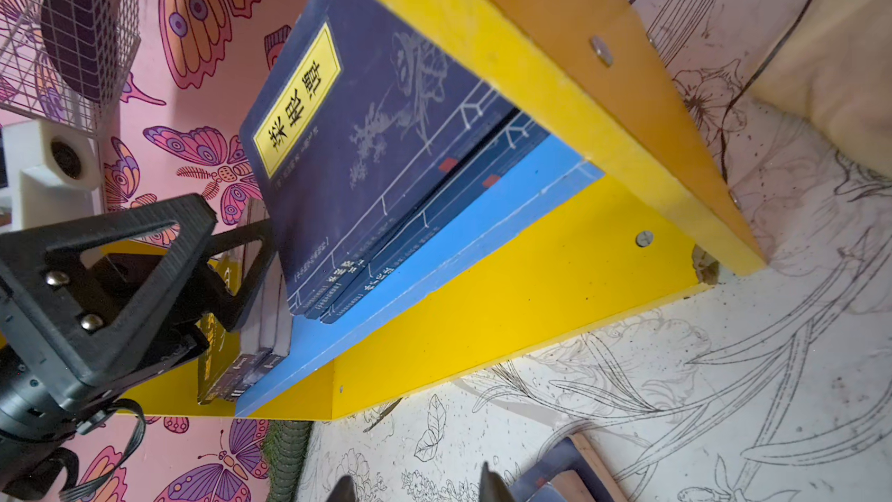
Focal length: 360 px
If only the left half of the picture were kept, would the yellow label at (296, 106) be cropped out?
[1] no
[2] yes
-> 1
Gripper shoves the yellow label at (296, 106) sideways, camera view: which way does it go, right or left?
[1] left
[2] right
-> 1
